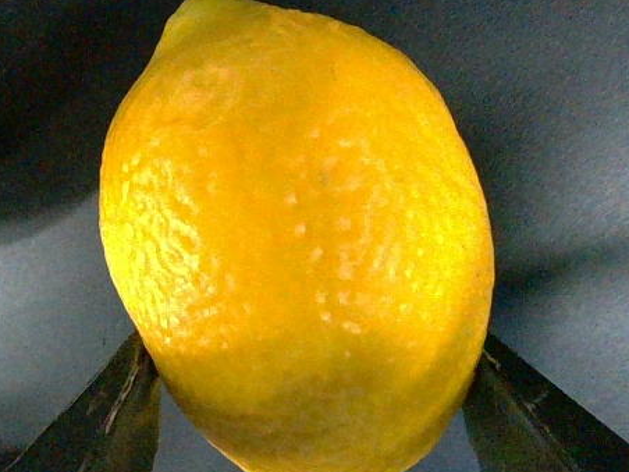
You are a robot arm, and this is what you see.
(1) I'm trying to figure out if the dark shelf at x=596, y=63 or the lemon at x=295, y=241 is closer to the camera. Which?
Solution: The lemon is closest.
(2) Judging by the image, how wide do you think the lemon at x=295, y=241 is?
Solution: 6.0 cm or so.
